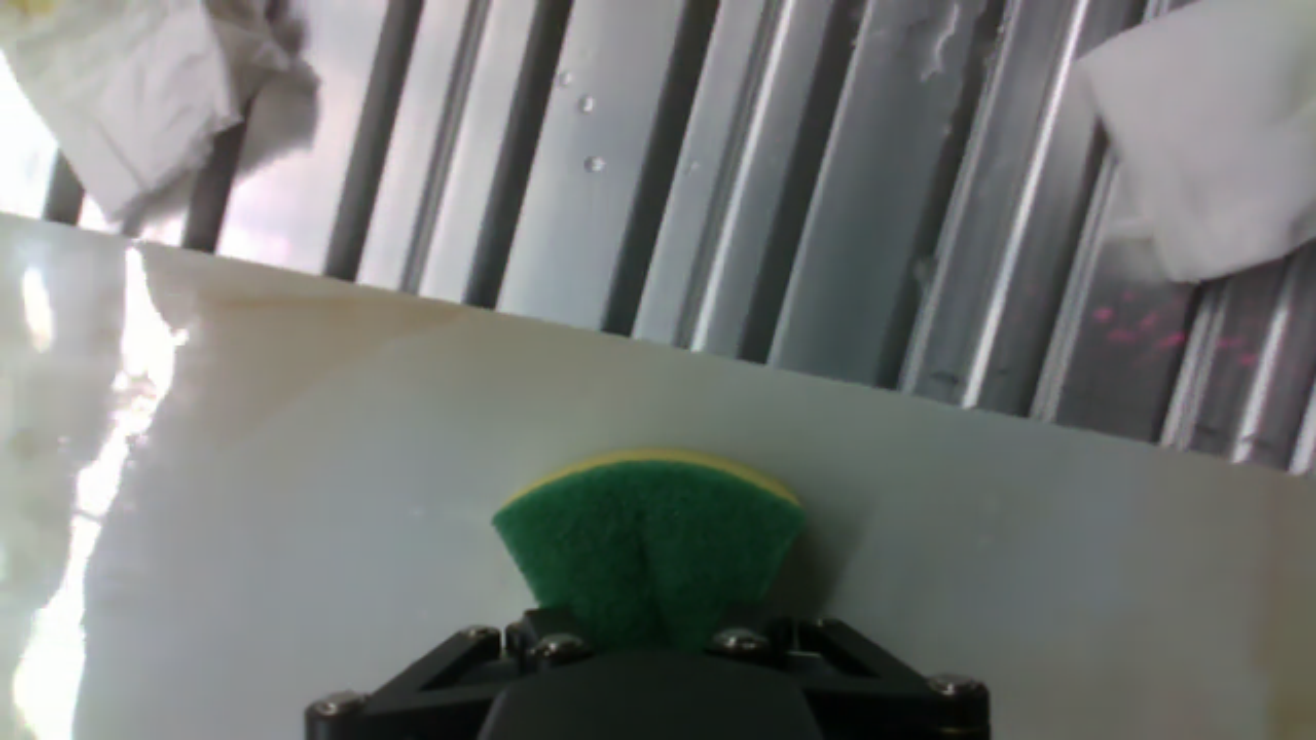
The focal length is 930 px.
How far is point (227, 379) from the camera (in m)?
0.264
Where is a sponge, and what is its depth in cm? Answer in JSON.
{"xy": [646, 535], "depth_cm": 17.9}
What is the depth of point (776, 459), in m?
0.266
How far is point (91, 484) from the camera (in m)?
0.265
